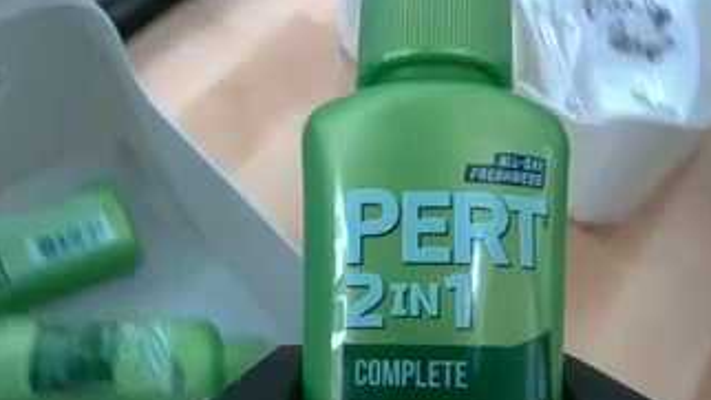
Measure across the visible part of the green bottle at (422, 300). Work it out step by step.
True size ≈ 3.3 cm
Endpoints: (305, 300), (564, 300)
Size in pixels = 564 − 305 = 259 px
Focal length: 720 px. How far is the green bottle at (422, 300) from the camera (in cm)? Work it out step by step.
Depth = focal length × true size / size in pixels = 720 × 3.3 / 259 = 9.2 cm
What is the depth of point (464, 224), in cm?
8.6
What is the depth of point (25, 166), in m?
0.296
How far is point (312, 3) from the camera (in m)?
0.401
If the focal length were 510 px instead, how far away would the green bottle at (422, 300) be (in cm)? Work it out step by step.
Depth = focal length × true size / size in pixels = 510 × 3.3 / 259 = 6.5 cm
